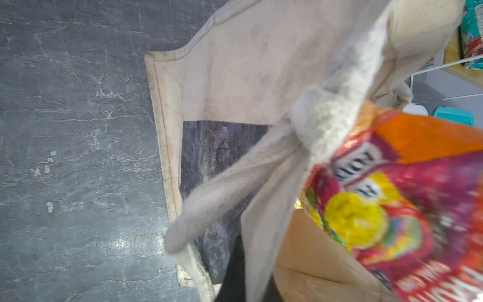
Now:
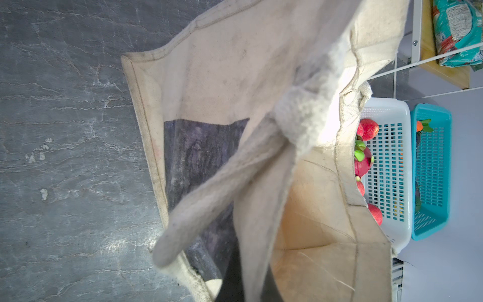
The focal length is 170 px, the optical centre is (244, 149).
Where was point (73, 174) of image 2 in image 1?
[78, 187]
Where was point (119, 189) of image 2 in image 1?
[124, 200]
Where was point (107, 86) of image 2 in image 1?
[111, 96]
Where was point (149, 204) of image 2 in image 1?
[154, 215]
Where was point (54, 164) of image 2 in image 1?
[59, 177]
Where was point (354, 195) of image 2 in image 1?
moved
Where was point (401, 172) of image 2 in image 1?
hidden
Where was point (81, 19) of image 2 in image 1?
[83, 27]
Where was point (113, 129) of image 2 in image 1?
[117, 140]
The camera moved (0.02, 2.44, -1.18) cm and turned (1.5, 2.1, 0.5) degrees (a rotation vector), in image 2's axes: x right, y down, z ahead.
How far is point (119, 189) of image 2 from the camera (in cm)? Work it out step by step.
In image 1: (124, 200)
Lens distortion: small
With the camera's turn undone = (124, 200) rotated by (-1.5, -2.1, -0.5) degrees = (114, 207)
Shift in y = 207 - 189 = 18 px
Pixels from centre = 207 - 149 = 58 px
Depth = (focal length · move down - pixels from centre · move ahead) / shift = (170 · 2.44 - 58 · (-1.18)) / 18 = (414.8 - (-68.44)) / 18 = 483.24 / 18 = 26.8 cm
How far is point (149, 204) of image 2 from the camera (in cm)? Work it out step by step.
In image 1: (154, 215)
Lens distortion: small
With the camera's turn undone = (154, 215) rotated by (-1.5, -2.1, -0.5) degrees = (145, 222)
Shift in y = 222 - 204 = 18 px
Pixels from centre = 222 - 149 = 73 px
Depth = (focal length · move down - pixels from centre · move ahead) / shift = (170 · 2.44 - 73 · (-1.18)) / 18 = (414.8 - (-86.14)) / 18 = 500.94 / 18 = 27.8 cm
